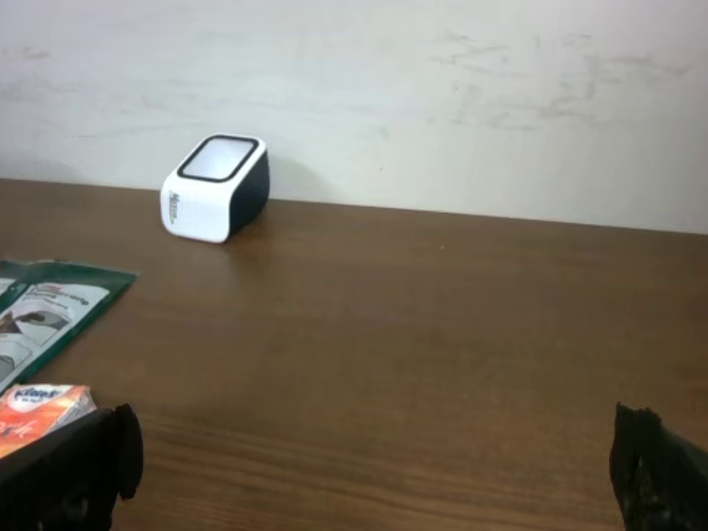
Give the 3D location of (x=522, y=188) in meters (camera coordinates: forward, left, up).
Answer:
(0.594, -0.212, 0.097)

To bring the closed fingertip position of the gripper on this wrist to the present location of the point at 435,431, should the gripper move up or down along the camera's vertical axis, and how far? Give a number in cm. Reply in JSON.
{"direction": "down", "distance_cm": 7.3}

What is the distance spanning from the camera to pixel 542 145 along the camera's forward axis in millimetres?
565

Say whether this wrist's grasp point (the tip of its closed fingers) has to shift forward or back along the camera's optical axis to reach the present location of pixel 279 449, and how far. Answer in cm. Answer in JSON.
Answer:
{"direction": "forward", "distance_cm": 20.3}

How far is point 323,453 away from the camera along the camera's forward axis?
29.4 cm

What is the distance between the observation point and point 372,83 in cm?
56.5

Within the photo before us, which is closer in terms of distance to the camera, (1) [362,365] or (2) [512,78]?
(1) [362,365]

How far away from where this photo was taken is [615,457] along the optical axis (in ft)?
0.303

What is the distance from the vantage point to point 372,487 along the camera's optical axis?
0.898 feet

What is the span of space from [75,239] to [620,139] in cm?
63.6

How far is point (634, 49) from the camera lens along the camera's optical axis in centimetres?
50.1

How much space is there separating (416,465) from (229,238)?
1.127 ft

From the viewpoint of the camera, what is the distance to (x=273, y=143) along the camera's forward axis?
2.041 feet

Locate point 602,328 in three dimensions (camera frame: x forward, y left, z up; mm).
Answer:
(410, -216, -54)

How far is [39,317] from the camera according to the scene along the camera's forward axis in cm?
38.5

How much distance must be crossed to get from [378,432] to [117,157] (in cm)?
56.5

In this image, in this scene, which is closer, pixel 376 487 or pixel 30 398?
pixel 376 487

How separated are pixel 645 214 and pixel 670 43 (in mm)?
195

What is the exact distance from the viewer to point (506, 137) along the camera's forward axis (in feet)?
1.865

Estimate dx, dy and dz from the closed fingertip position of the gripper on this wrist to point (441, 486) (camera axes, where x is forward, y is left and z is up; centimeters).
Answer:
(18.0, -4.9, -9.3)

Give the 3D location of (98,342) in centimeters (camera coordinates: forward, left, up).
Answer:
(38.7, 20.6, -6.2)

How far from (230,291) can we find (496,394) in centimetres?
25.5

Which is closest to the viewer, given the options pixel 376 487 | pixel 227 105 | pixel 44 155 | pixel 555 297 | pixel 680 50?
pixel 376 487

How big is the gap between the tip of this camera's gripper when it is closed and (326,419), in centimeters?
23.4

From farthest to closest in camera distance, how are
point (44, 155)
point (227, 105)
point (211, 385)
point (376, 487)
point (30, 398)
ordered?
point (44, 155), point (227, 105), point (211, 385), point (30, 398), point (376, 487)

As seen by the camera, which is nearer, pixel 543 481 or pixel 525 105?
pixel 543 481

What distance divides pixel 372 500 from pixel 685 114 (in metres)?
0.533
